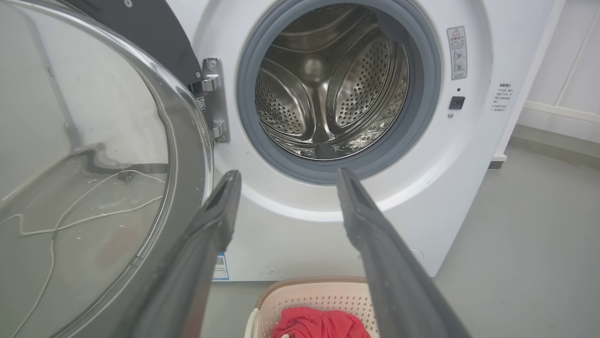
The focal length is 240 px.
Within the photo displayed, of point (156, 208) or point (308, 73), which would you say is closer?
point (156, 208)

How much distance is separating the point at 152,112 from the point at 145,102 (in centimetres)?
1.3

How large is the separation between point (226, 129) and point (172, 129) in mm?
164

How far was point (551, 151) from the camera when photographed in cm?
133.5

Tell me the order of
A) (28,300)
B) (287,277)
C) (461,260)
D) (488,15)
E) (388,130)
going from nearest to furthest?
(28,300)
(488,15)
(388,130)
(287,277)
(461,260)

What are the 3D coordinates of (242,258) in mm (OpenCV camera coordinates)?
(-135, 209, 571)

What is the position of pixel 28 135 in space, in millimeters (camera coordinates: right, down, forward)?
(-206, -25, 168)

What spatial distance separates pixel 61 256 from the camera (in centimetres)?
20.7

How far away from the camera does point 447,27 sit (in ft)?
1.18

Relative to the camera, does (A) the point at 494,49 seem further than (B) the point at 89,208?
Yes

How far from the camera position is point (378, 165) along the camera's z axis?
48.0 centimetres

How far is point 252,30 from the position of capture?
35.5cm

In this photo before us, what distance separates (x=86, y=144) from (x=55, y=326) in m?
0.18

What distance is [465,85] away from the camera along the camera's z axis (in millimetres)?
407

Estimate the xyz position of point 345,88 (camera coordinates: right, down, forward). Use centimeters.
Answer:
(14.4, -25.9, 77.8)

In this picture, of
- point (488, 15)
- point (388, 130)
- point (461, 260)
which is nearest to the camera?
point (488, 15)

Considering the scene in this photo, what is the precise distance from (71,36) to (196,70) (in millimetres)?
159

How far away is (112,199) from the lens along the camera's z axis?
243 mm

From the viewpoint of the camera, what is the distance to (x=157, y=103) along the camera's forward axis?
0.24m

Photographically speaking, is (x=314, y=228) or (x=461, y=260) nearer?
(x=314, y=228)

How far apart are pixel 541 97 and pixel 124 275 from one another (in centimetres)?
211.8

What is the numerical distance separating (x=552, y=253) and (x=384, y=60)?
809 millimetres

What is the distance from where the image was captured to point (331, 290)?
507mm
